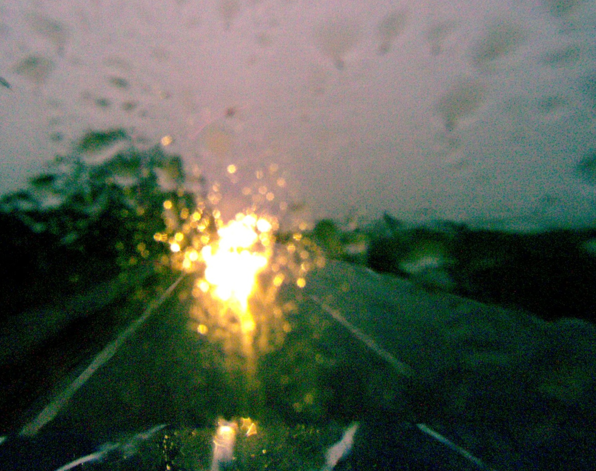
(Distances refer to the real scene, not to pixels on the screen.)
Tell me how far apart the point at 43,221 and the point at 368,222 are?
19.3 metres

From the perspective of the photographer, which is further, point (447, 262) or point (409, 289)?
point (447, 262)

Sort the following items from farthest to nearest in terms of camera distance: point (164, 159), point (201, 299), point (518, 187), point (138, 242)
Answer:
point (164, 159) > point (138, 242) > point (201, 299) > point (518, 187)

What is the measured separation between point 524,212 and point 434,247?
53711 mm

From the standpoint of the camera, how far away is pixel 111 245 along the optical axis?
2182 cm

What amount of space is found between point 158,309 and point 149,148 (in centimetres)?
3441

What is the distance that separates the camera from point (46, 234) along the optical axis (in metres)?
15.3

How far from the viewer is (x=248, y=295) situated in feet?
31.1

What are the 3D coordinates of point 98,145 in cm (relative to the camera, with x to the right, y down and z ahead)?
(-1538, -688, 2681)

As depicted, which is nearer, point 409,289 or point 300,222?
point 300,222

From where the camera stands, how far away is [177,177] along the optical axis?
1874 inches

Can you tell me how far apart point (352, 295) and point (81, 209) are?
26561mm

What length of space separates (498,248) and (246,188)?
5385 cm

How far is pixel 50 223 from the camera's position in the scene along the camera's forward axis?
17162mm

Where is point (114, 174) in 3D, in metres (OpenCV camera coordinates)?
(-15.28, -5.10, 29.26)

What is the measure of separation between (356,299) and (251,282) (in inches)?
139

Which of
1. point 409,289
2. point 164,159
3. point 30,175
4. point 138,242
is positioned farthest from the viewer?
point 30,175

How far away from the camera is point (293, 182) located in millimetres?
2721

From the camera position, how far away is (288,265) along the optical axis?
56.6 feet

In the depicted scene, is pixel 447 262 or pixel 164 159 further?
pixel 164 159

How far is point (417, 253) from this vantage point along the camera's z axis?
41531 millimetres

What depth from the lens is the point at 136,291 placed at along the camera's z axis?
10509mm

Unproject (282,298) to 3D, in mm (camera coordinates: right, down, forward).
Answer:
(-420, 1499, 9161)
